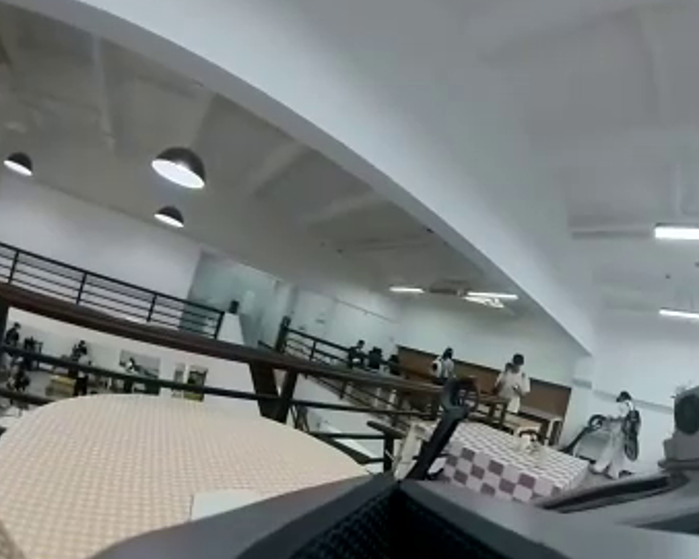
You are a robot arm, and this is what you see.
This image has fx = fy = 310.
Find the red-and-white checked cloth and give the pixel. x=514, y=461
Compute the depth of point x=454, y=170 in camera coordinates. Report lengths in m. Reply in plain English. Estimated at 2.36 m.
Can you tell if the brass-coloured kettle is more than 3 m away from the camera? There isn't a brass-coloured kettle in this view.
